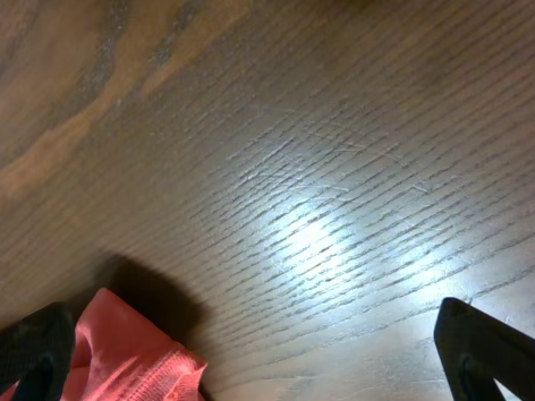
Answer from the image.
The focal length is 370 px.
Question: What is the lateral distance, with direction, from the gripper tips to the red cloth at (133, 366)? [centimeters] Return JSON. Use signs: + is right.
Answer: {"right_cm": -6.0}

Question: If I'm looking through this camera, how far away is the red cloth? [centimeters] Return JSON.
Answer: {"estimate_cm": 18.3}

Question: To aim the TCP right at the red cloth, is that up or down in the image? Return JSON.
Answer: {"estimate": "down"}

